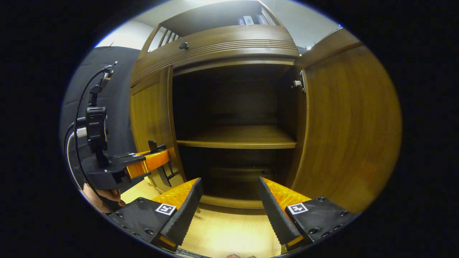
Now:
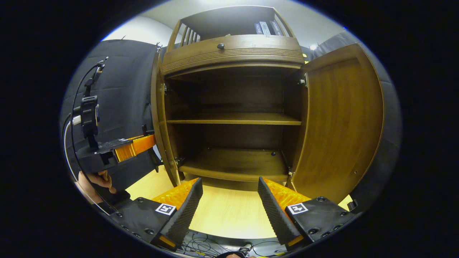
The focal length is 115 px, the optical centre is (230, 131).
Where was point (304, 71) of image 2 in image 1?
[299, 68]
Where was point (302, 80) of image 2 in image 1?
[297, 81]
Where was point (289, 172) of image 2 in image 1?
hidden
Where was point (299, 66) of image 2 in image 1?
[293, 61]
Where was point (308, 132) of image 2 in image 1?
[304, 160]
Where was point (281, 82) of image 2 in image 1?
[272, 86]
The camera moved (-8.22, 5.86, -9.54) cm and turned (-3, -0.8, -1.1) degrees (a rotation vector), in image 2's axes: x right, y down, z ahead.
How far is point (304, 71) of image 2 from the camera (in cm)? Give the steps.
Same point in image 1: (299, 68)
Lens distortion: too large to triangulate
Depth ≈ 25.3 cm
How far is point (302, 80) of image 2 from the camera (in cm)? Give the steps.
Same point in image 1: (297, 81)
Lens distortion: too large to triangulate
Depth ≈ 27.4 cm
